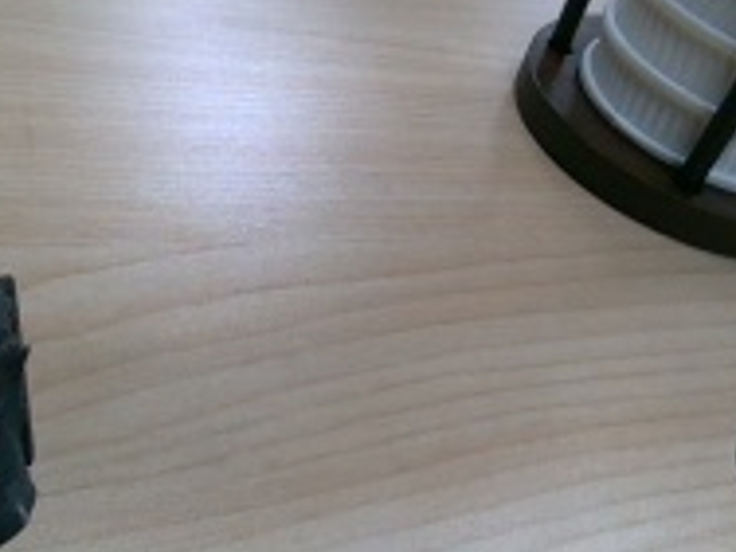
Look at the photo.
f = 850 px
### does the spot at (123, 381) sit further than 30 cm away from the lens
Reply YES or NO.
NO.

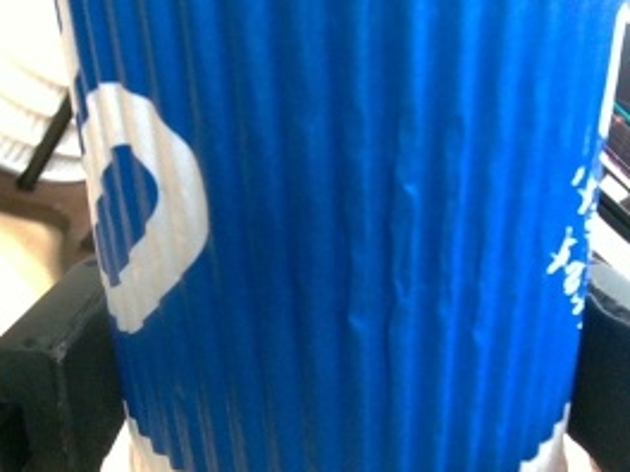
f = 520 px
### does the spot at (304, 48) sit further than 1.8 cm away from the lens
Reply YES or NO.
YES.

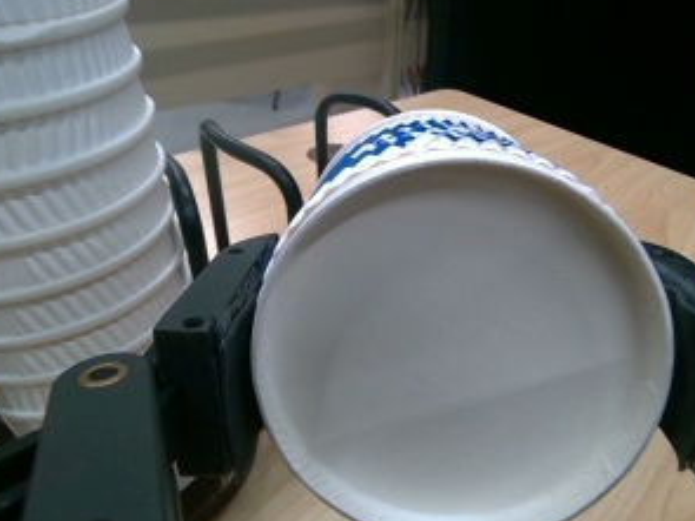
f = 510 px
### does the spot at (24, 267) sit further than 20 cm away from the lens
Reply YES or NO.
NO.

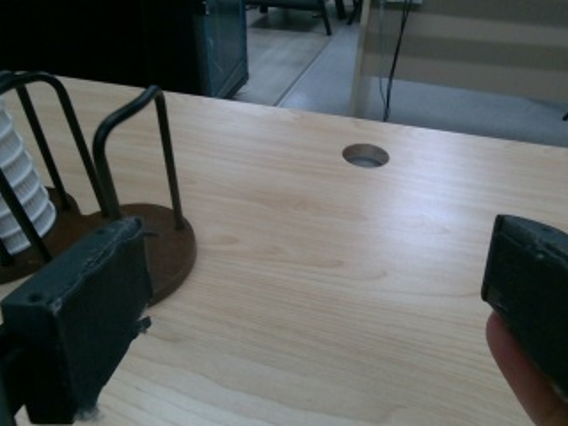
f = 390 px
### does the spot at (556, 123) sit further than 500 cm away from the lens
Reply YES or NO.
NO.

